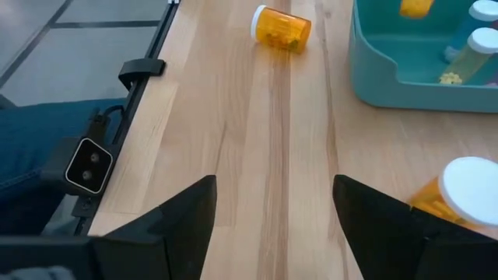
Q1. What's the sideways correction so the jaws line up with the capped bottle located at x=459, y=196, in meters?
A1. 0.120 meters right

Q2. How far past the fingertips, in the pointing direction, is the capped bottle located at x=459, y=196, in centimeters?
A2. Around 3.8 centimeters

